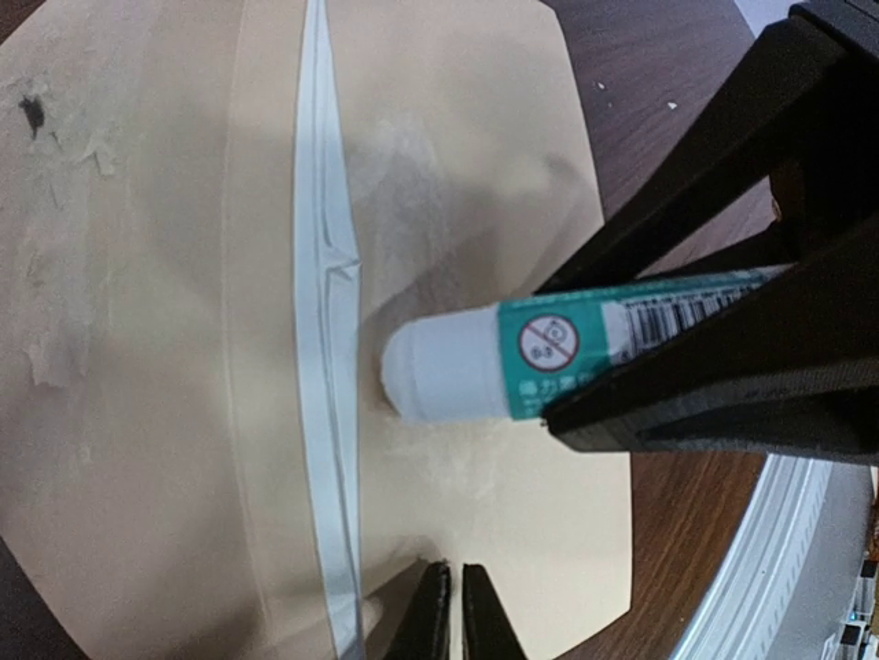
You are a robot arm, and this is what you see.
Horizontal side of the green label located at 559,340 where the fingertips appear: left
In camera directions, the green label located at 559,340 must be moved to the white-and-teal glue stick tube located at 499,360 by 1 centimeter left, 0 centimeters down and 0 centimeters forward.
